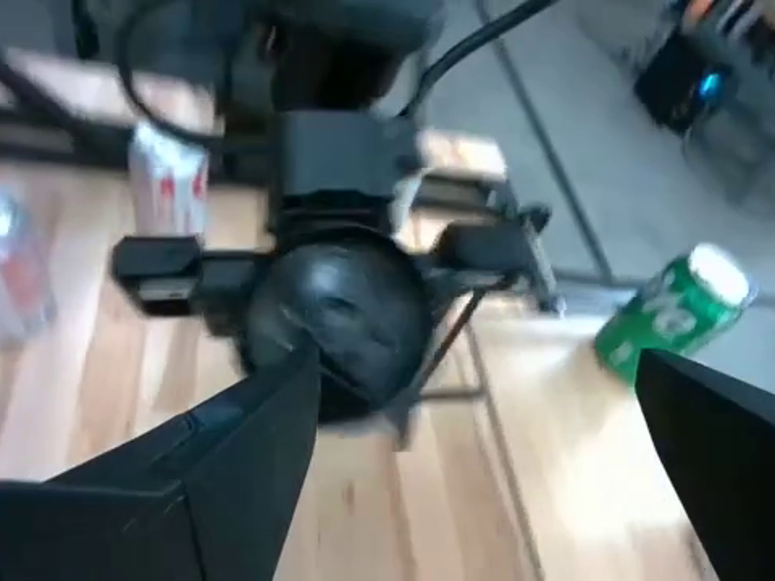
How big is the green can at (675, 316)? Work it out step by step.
True span ~ 12.6 cm
Edge pixels: (615, 372), (735, 262)
Span in pixels = sqrt((735 - 615)**2 + (372 - 262)**2) = 163 px
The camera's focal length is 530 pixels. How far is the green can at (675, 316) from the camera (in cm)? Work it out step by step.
Distance = focal length * true span / span in pixels = 530 * 12.6 / 163 = 41.0 cm
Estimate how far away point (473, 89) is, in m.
2.715
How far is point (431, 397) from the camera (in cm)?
54.4
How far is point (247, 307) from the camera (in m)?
0.217
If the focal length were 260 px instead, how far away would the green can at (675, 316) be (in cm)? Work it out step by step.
Distance = focal length * true span / span in pixels = 260 * 12.6 / 163 = 20.1 cm
